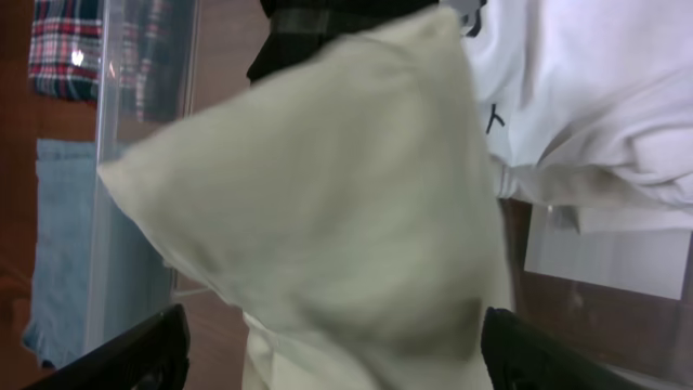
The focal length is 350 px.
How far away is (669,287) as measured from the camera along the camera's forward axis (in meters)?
0.17

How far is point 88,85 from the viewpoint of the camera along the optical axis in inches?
11.94

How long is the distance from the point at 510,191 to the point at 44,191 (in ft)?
1.43

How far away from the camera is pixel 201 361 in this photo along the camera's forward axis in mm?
314

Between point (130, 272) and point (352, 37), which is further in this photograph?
point (130, 272)

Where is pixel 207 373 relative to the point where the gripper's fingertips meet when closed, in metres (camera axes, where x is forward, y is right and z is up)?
(0.216, -0.121, -0.125)

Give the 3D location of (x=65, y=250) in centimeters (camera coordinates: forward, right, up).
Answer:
(33.7, -26.9, -5.5)

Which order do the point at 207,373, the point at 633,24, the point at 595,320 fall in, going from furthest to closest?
the point at 207,373 > the point at 595,320 > the point at 633,24

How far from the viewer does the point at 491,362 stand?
0.09 metres

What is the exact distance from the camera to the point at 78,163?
326 millimetres

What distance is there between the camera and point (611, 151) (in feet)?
0.46

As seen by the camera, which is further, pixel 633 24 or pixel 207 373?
pixel 207 373

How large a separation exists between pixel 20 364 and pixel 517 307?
0.63 m

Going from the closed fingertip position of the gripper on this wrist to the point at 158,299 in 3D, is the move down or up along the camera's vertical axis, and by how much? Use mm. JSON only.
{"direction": "down", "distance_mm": 69}

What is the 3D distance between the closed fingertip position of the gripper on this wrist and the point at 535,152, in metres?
0.12

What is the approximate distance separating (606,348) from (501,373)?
0.469 ft

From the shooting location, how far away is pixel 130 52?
29.9cm

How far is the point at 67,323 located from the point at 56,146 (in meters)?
0.17

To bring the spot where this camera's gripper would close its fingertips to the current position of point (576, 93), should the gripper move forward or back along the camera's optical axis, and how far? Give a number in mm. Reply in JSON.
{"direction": "forward", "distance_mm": 45}

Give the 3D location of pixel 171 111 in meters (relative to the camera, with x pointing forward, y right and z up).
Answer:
(0.331, -0.162, 0.078)

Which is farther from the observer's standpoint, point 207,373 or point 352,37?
point 207,373

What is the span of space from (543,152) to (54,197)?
16.86 inches

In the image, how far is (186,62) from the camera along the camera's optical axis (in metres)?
0.32

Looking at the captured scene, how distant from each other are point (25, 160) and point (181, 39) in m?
0.32

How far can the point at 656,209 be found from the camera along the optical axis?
15.8 centimetres

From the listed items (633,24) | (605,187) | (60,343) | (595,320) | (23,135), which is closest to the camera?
(633,24)

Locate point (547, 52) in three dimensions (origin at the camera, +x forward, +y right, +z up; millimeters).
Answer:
(142, 83, 58)
